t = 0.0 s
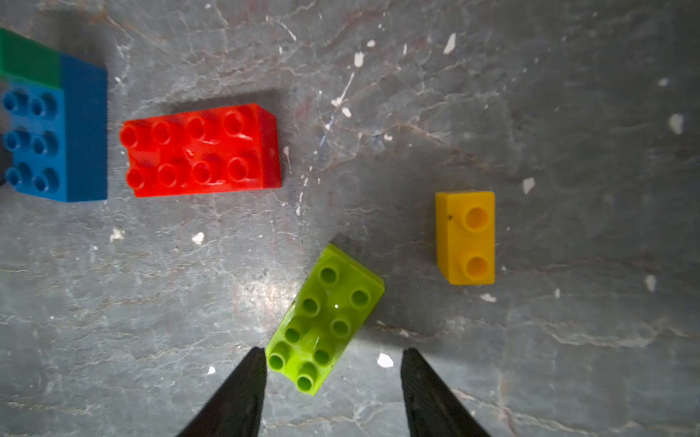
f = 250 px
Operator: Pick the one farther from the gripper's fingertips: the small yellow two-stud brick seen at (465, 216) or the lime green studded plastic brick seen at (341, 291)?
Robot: The small yellow two-stud brick.
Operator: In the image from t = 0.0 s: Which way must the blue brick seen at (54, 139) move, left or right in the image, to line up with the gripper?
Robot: Right.
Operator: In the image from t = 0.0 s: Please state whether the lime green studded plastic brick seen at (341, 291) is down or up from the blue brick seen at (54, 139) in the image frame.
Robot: Down.
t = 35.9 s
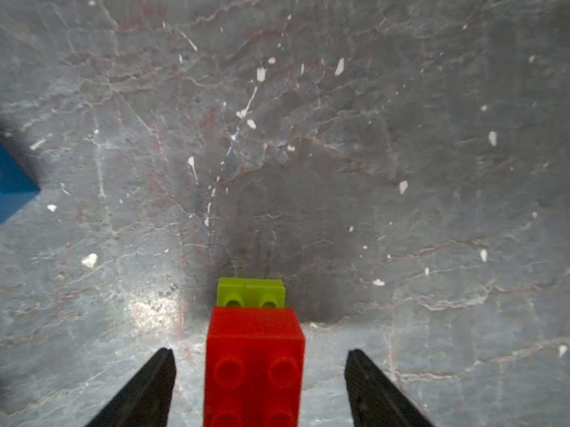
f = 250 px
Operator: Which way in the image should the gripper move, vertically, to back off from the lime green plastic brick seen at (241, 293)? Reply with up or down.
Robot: Down.
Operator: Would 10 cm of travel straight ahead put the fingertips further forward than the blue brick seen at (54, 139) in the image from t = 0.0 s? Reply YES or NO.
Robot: YES.
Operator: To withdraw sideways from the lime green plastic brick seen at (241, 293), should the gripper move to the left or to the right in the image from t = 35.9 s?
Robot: Right.
